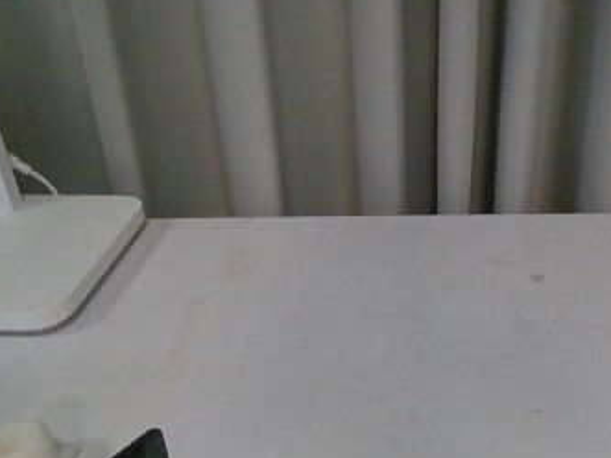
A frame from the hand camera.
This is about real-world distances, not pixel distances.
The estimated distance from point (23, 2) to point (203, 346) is 31 cm.
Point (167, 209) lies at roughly 63 cm from the camera.
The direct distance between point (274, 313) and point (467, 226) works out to 17 cm.
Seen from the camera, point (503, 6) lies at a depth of 51 cm.
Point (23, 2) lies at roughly 58 cm from the camera.
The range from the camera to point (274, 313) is 44 cm.
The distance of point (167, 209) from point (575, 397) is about 39 cm.
